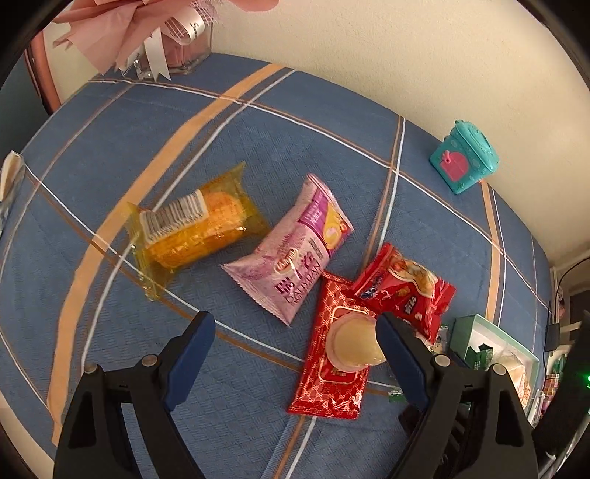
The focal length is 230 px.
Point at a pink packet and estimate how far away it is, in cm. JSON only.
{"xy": [295, 251], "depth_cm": 14.4}
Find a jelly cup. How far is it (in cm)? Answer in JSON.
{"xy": [356, 341], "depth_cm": 14.1}
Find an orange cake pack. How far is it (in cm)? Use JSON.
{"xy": [199, 228], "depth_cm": 13.5}
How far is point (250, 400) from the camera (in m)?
0.143
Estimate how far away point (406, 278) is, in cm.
15.5
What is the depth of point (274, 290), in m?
0.147
